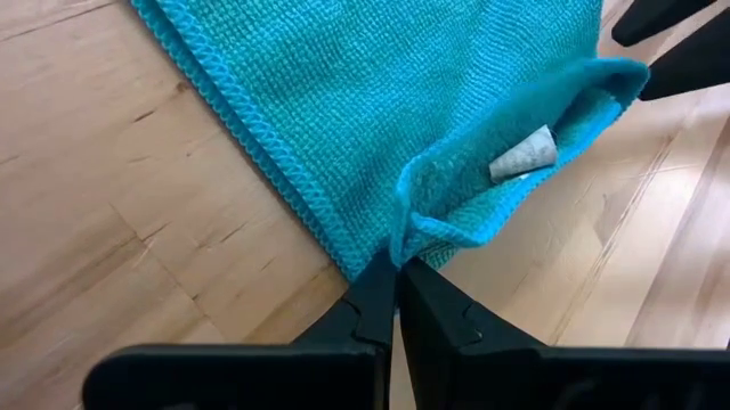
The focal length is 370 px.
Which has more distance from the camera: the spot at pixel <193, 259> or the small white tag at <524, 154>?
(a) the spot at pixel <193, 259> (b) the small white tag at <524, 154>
b
